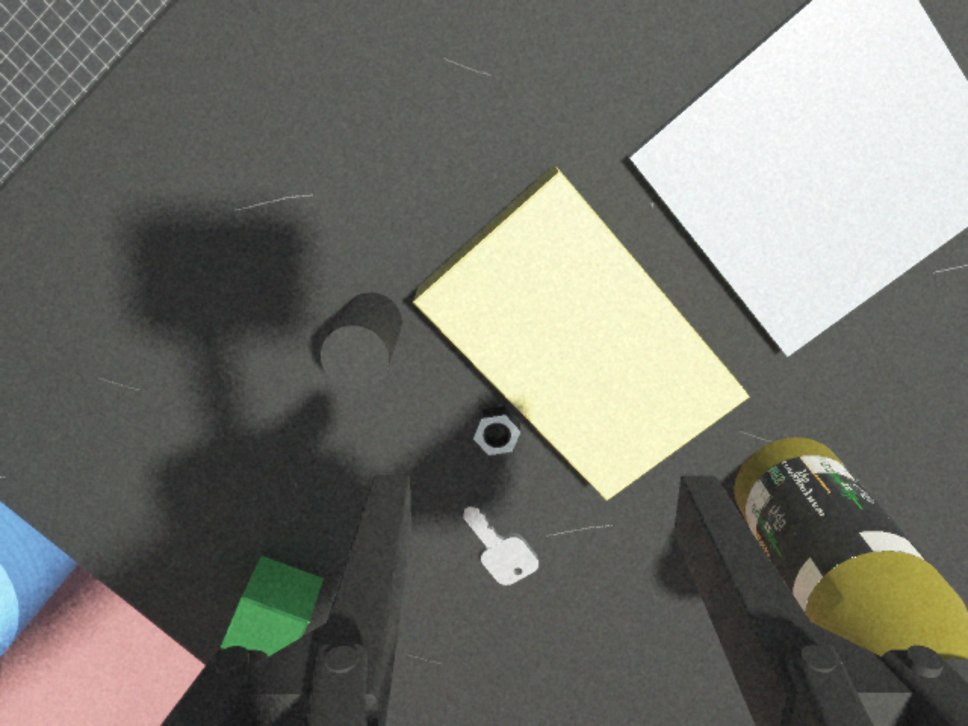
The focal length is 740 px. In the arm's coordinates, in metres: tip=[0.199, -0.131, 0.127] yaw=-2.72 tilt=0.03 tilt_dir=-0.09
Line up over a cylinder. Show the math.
Cylinder: pixel (362, 341)
Where the gripper would land: (524, 332)
Gap right in the image ≈ -0.053 m
Gap up in the image ≈ 0.003 m
Image right, in the arm's axes = (cos(yaw), sin(yaw)) = (cos(-2.72), sin(-2.72)) = (-0.912, -0.409)
Image up, in the arm's axes = (-sin(yaw), cos(yaw)) = (0.409, -0.912)
Move = gap right × image right + gap up × image up = -0.053 × (-0.912, -0.409) + 0.003 × (0.409, -0.912) = (0.050, 0.019) m
New position = tip + move = (0.199, -0.131) + (0.050, 0.019) = (0.249, -0.112) m
Length of the move = √(0.050² + 0.019²) = 0.053 m
Lined up before the move (within 0.02 m)? 0.053 ≥ 0.02, so no
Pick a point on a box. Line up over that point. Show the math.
Box: pixel (578, 336)
Where the gripper would land: (524, 332)
Gap right in the image ≈ 0.019 m
Gap up in the image ≈ -0.001 m
Image right, in the arm's axes = (cos(yaw), sin(yaw)) = (cos(-2.72), sin(-2.72)) = (-0.912, -0.409)
Image up, in the arm's axes = (-sin(yaw), cos(yaw)) = (0.409, -0.912)
Move = gap right × image right + gap up × image up = 0.019 × (-0.912, -0.409) + (-0.001) × (0.409, -0.912) = (-0.018, -0.007) m
New position = tip + move = (0.199, -0.131) + (-0.018, -0.007) = (0.181, -0.138) m
Length of the move = √((-0.018)² + (-0.007)²) = 0.019 m
Lined up before the move (within 0.02 m)? 0.019 < 0.02, so yes
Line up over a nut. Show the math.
Nut: pixel (496, 442)
Where the gripper would land: (524, 332)
Gap right in the image ≈ -0.009 m
Gap up in the image ≈ -0.052 m
Image right, in the arm's axes = (cos(yaw), sin(yaw)) = (cos(-2.72), sin(-2.72)) = (-0.912, -0.409)
Image up, in the arm's axes = (-sin(yaw), cos(yaw)) = (0.409, -0.912)
Move = gap right × image right + gap up × image up = -0.009 × (-0.912, -0.409) + (-0.052) × (0.409, -0.912) = (-0.013, 0.051) m
New position = tip + move = (0.199, -0.131) + (-0.013, 0.051) = (0.186, -0.080) m
Length of the move = √((-0.013)² + 0.051²) = 0.053 m
Lined up before the move (within 0.02 m)? 0.053 ≥ 0.02, so no
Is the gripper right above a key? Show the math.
Key: pixel (501, 549)
Where the gripper would land: (524, 332)
Gap right in the image ≈ -0.006 m
Gap up in the image ≈ -0.102 m
Image right, in the arm's axes = (cos(yaw), sin(yaw)) = (cos(-2.72), sin(-2.72)) = (-0.912, -0.409)
Image up, in the arm's axes = (-sin(yaw), cos(yaw)) = (0.409, -0.912)
Move = gap right × image right + gap up × image up = -0.006 × (-0.912, -0.409) + (-0.102) × (0.409, -0.912) = (-0.036, 0.095) m
New position = tip + move = (0.199, -0.131) + (-0.036, 0.095) = (0.163, -0.036) m
Length of the move = √((-0.036)² + 0.095²) = 0.102 m
Lined up (within 0.02 m)? 0.102 ≥ 0.02, so no
